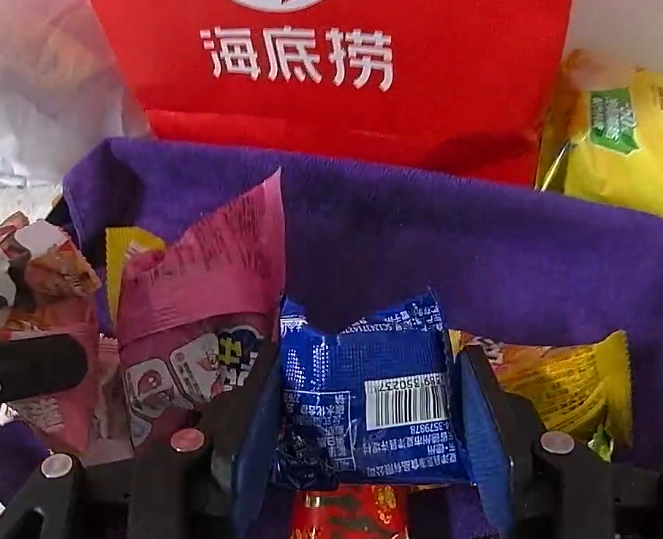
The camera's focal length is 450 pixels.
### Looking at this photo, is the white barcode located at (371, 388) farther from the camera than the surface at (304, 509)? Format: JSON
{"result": false}

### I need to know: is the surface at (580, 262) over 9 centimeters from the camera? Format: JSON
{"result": true}

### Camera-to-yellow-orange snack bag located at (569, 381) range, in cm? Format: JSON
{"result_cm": 11.7}

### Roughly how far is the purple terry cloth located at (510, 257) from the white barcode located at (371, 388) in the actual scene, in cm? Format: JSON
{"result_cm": 12.4}

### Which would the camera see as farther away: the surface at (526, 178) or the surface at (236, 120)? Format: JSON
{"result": "surface at (236, 120)"}

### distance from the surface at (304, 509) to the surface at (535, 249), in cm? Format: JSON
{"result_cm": 15.0}

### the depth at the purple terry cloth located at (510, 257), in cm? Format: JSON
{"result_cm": 19.9}

